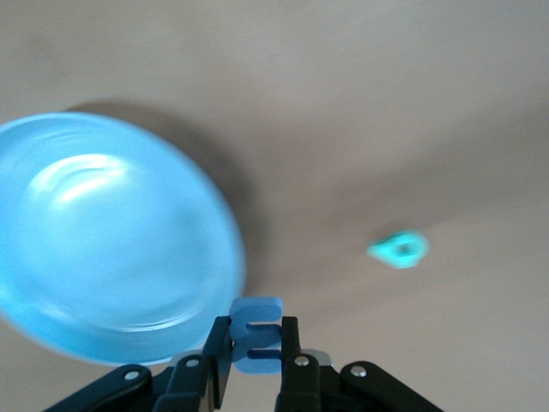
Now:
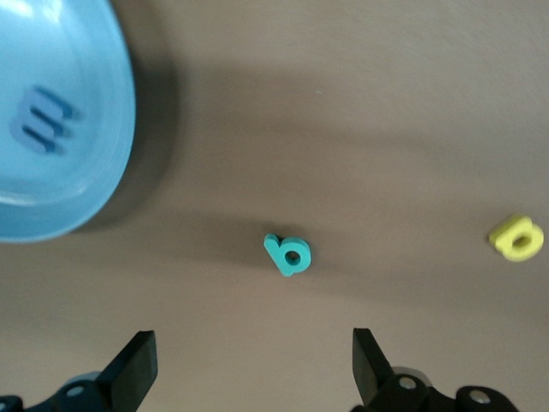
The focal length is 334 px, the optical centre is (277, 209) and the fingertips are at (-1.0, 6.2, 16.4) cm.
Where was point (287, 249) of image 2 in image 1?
[396, 246]
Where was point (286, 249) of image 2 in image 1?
[394, 246]
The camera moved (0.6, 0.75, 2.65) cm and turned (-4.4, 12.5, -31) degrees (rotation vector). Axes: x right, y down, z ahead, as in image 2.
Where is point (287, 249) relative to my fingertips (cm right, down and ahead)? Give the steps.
In image 1: (396, 246)
Lens distortion: small
With the camera's turn undone = (396, 246) rotated by (4.4, -12.5, 31) degrees = (294, 254)
Parallax in x = 294 - 287 = 7 px, too small to triangulate
Depth by eye: about 22.0 cm
Right of the camera = (x - centre x) * depth / focal length = (287 - 277) * 22.0 / 334 = 0.7 cm
Down from the camera = (y - centre y) * depth / focal length = (249 - 209) * 22.0 / 334 = 2.6 cm
Offset = (right, down, depth) - fingertips = (0.7, 2.6, 22.0) - (-1.0, 6.2, 16.4) = (1.7, -3.6, 5.6) cm
If I closed now, would that point be between the fingertips? no
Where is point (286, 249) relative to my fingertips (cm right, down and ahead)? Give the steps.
In image 1: (394, 246)
Lens distortion: small
With the camera's turn undone = (394, 246) rotated by (4.4, -12.5, 31) degrees = (293, 254)
Parallax in x = 293 - 286 = 7 px, too small to triangulate
Depth by eye: about 22.0 cm
Right of the camera = (x - centre x) * depth / focal length = (286 - 277) * 22.0 / 334 = 0.6 cm
Down from the camera = (y - centre y) * depth / focal length = (249 - 209) * 22.0 / 334 = 2.6 cm
Offset = (right, down, depth) - fingertips = (0.6, 2.6, 22.0) - (-1.0, 6.2, 16.4) = (1.6, -3.6, 5.6) cm
If I closed now, would that point be between the fingertips? no
